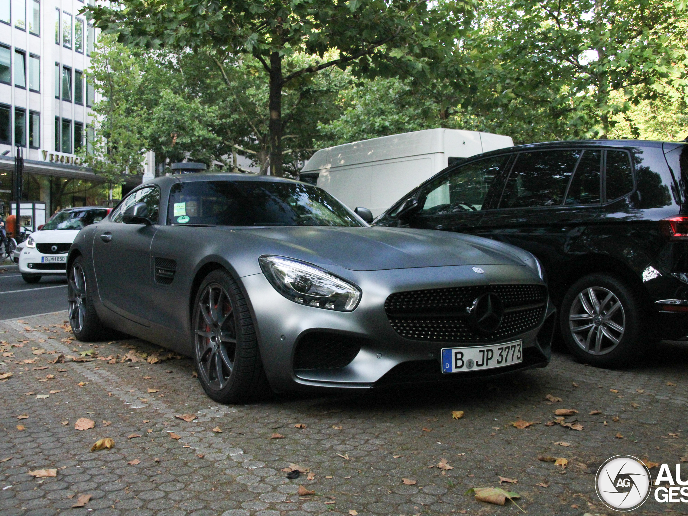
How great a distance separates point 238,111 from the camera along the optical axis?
1393 inches

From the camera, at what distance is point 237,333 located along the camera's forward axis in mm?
4184

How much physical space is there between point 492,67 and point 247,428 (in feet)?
46.3

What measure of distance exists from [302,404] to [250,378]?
0.39 m

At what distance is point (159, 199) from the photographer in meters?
5.67

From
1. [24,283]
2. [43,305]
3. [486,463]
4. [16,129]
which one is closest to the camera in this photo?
[486,463]

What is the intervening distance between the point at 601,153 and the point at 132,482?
4251mm

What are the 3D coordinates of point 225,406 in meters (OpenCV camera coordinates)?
(-0.68, 0.85, 4.38)

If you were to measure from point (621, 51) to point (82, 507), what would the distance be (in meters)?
14.7

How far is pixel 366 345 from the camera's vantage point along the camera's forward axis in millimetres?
3917

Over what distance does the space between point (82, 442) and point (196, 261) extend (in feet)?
4.38

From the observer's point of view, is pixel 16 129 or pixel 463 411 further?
pixel 16 129

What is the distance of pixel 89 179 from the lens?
148 ft

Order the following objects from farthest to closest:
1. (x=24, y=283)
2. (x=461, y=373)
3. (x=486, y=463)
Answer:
(x=24, y=283), (x=461, y=373), (x=486, y=463)

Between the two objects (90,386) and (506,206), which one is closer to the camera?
(90,386)

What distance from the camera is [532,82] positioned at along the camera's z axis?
1736 centimetres

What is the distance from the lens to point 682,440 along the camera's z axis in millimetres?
3772

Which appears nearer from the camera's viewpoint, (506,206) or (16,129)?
(506,206)

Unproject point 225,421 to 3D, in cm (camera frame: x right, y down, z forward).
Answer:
(-63, 87, 407)

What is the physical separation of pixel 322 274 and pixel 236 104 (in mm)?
32121

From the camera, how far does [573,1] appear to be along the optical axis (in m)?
18.1

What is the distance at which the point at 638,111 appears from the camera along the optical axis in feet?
107

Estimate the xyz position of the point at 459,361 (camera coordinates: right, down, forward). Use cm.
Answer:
(61, 55, 404)
